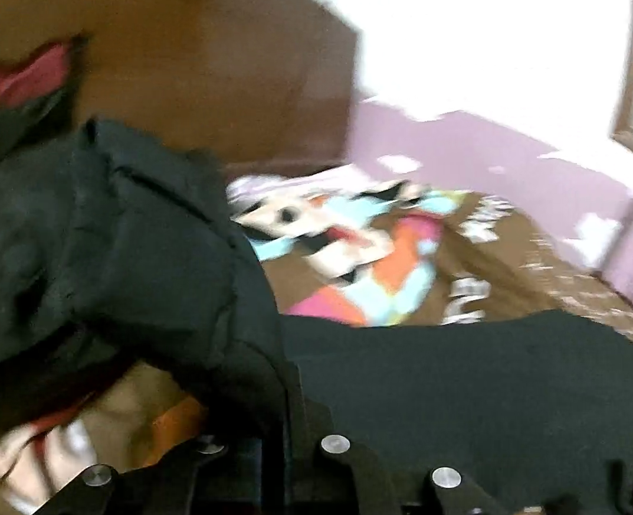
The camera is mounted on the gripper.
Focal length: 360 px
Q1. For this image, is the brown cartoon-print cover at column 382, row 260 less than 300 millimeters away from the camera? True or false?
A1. False.

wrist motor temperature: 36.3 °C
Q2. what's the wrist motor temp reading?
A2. The wrist motor is at 36.3 °C.

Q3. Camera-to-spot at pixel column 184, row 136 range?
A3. 602 millimeters.

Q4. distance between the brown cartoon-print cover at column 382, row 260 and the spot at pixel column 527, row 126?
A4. 810 millimeters.

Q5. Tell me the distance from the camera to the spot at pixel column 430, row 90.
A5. 1073 millimeters.

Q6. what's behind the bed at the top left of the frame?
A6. It's a smooth brown panel that looks like a headboard.

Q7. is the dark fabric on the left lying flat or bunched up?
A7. It's bunched up in a puffy, creased heap.

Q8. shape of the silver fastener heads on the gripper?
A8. round discs

